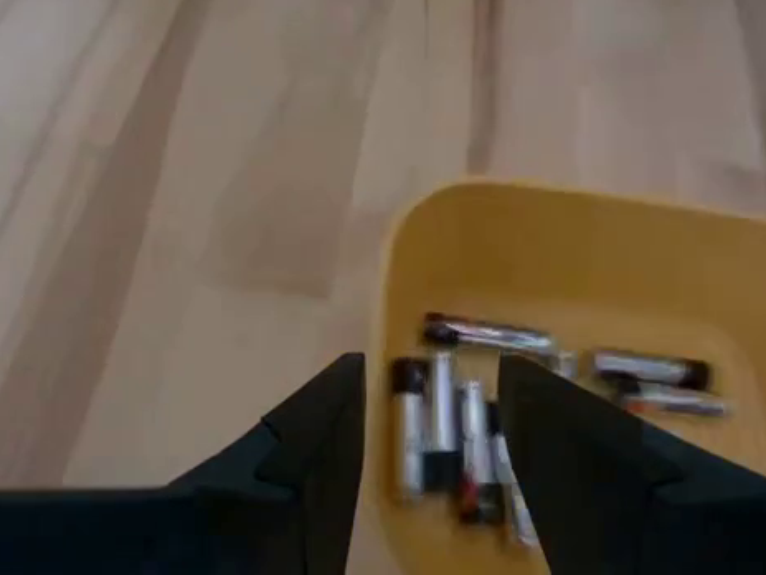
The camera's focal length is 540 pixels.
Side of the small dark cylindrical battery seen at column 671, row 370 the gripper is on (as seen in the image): left
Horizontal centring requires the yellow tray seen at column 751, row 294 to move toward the left.
